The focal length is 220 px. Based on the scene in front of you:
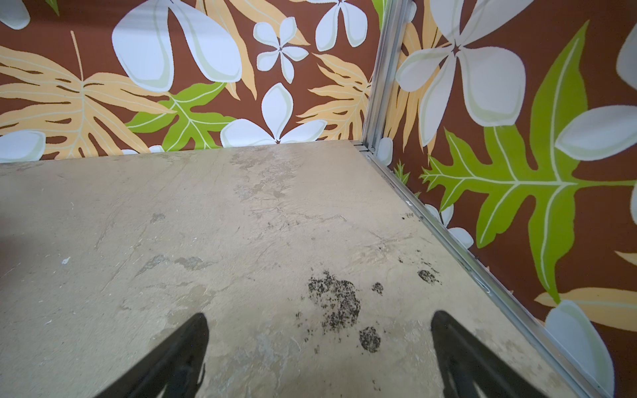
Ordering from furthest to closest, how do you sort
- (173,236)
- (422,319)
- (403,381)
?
(173,236) → (422,319) → (403,381)

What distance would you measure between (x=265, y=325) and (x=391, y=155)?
42.3cm

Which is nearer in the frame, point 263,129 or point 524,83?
point 524,83

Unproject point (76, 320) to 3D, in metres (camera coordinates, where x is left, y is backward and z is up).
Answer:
(0.202, -0.187, -0.096)

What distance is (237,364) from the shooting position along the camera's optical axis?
171 mm

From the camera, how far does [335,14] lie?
400 millimetres

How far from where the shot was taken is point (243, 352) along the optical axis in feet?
0.584

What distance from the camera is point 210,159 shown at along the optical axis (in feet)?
1.313

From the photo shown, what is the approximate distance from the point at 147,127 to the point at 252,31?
25.4 cm

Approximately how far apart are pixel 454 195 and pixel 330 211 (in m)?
0.199

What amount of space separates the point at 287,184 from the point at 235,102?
205 mm

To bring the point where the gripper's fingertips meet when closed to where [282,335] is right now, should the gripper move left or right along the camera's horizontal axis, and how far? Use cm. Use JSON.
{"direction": "left", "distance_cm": 2.9}

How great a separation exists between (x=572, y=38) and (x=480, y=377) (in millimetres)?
296

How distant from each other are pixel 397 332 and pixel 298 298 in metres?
0.092

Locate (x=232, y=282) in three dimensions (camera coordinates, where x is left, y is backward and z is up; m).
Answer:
(0.085, -0.223, -0.078)

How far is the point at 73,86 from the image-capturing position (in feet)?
1.168

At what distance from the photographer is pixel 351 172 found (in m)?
0.397

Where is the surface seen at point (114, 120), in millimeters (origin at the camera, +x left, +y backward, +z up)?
(359, -396, 129)

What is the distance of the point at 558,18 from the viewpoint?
0.212 meters

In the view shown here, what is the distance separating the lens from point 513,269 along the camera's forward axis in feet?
0.913

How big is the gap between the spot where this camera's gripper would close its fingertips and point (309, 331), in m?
0.114

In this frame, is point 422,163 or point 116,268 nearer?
point 116,268

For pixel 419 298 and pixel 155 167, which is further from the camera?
pixel 155 167

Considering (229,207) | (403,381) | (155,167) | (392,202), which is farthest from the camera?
(155,167)

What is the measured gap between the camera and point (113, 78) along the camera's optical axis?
14.34 inches

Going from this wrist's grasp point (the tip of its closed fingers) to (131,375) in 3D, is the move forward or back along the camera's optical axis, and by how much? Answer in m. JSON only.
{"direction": "back", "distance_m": 0.031}

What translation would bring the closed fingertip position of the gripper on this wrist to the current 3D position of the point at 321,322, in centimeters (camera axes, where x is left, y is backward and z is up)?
(-0.4, -10.5, -5.3)
